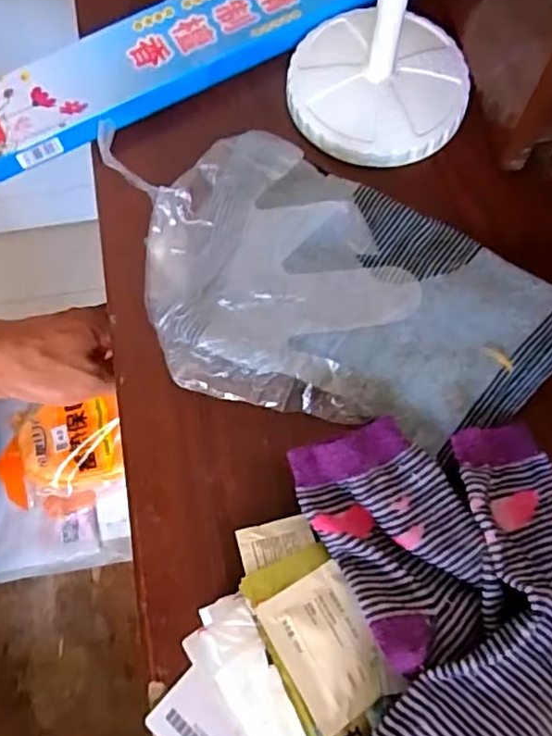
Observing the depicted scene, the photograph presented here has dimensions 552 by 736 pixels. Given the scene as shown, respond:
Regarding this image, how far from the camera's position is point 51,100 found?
42.8 centimetres

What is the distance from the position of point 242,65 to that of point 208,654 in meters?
0.39

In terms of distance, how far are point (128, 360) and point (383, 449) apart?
0.17m

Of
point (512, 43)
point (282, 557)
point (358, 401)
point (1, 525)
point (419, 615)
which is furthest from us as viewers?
point (1, 525)

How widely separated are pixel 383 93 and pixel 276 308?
17.6 centimetres

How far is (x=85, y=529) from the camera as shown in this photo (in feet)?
1.73

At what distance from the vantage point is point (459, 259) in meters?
0.38

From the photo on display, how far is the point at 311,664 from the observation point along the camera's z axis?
0.977 feet

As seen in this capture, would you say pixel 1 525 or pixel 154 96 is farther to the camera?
pixel 1 525

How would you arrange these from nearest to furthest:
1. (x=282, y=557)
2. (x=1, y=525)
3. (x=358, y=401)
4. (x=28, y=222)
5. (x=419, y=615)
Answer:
1. (x=419, y=615)
2. (x=282, y=557)
3. (x=358, y=401)
4. (x=1, y=525)
5. (x=28, y=222)

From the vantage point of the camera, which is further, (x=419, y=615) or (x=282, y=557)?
(x=282, y=557)

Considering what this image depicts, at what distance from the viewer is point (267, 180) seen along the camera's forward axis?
388 millimetres

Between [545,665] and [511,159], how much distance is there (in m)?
0.30

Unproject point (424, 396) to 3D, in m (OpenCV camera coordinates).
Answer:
(0.084, 0.016, 0.347)

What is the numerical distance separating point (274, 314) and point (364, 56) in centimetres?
20.4

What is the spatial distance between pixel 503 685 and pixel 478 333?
18.6 centimetres

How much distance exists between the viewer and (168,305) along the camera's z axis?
36.5 centimetres

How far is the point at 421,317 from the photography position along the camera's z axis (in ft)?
1.18

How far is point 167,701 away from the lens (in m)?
0.32

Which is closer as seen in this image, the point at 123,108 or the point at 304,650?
the point at 304,650

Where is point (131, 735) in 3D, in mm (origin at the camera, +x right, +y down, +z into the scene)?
(-113, 289, 474)

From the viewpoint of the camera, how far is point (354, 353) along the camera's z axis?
358 millimetres

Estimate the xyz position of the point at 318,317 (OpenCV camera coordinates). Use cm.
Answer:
(2.5, -3.0, 36.1)
